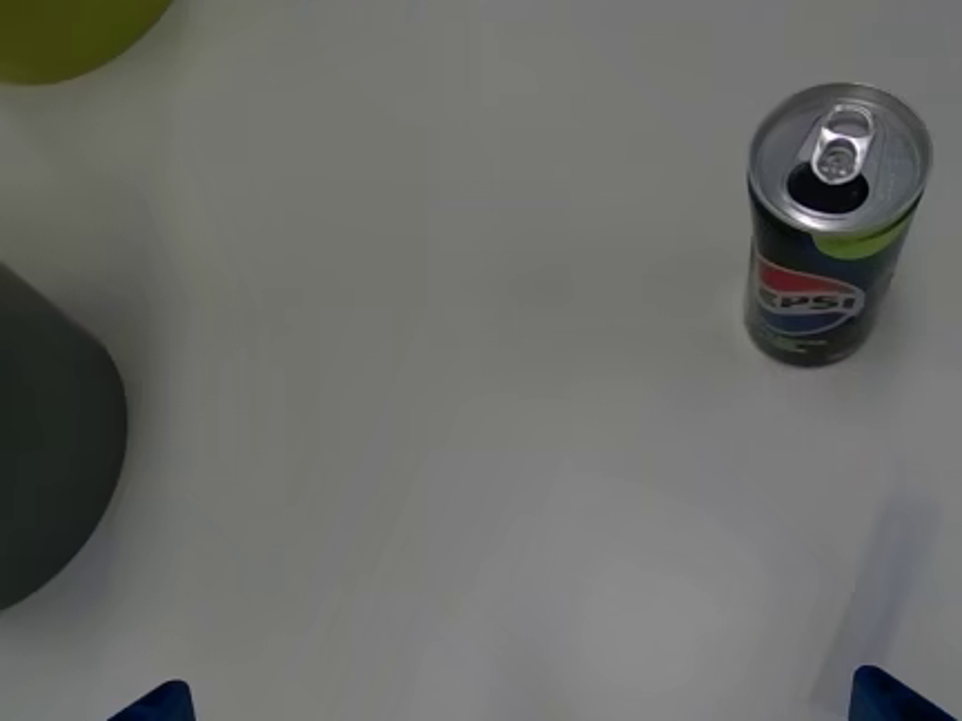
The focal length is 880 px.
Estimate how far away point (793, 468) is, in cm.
33.4
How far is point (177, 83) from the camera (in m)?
0.464
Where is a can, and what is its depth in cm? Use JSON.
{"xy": [833, 228], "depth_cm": 25.1}
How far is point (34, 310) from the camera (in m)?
0.371
